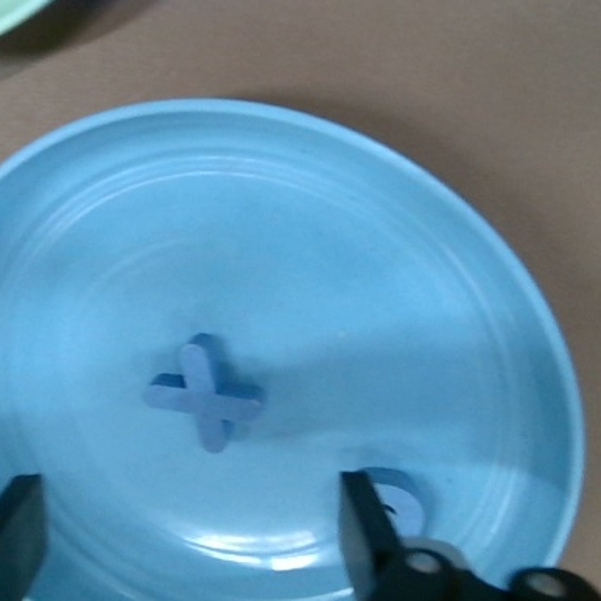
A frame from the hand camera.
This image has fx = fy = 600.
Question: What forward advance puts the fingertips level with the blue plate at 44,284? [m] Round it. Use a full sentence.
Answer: Along where the gripper points, the separation between its tips and the blue plate at 44,284 is 0.04 m.

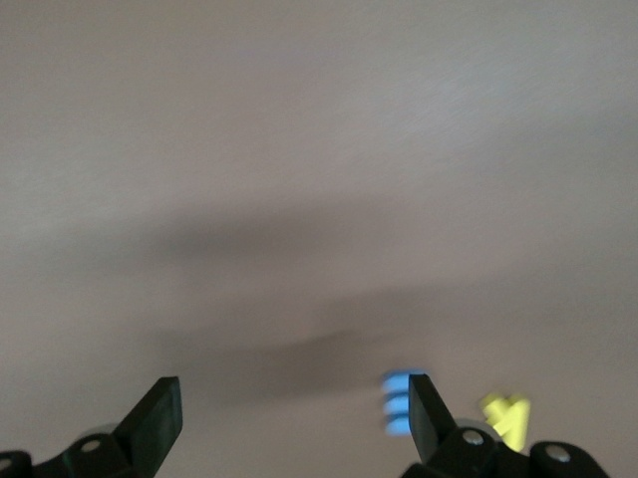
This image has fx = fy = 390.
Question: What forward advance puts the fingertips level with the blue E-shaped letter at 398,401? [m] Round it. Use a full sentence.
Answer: Along where the gripper points, the separation between its tips and the blue E-shaped letter at 398,401 is 0.07 m.

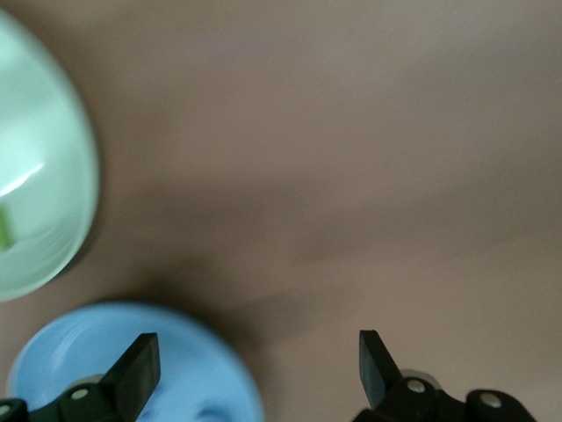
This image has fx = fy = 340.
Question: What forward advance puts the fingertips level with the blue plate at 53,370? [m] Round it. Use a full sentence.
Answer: Along where the gripper points, the separation between its tips and the blue plate at 53,370 is 0.10 m.

